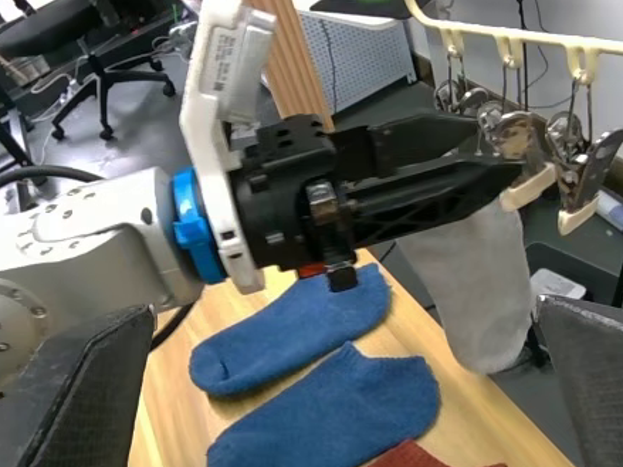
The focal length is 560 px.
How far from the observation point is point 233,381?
1.415 ft

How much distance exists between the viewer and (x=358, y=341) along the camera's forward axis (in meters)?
0.44

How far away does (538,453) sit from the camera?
0.33m

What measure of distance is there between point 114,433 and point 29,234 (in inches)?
6.20

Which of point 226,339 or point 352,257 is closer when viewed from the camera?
point 352,257

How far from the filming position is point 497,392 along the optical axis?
0.37 meters

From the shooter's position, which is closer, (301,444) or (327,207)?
(327,207)

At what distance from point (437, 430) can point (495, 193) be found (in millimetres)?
199

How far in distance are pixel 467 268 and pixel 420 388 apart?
5.00 inches

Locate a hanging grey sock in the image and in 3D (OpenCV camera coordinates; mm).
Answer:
(471, 274), at (86, 22, 298)

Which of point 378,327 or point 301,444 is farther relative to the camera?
point 378,327

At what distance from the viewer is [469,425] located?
1.174ft

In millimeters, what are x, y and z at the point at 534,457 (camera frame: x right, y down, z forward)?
(135, 136, 329)

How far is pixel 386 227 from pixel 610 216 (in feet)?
3.55

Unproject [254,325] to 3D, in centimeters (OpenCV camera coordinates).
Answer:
(-5.0, 8.1, 48.0)

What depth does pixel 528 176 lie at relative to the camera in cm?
24.7

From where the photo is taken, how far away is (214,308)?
1.710 ft

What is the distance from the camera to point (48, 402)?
0.214 feet
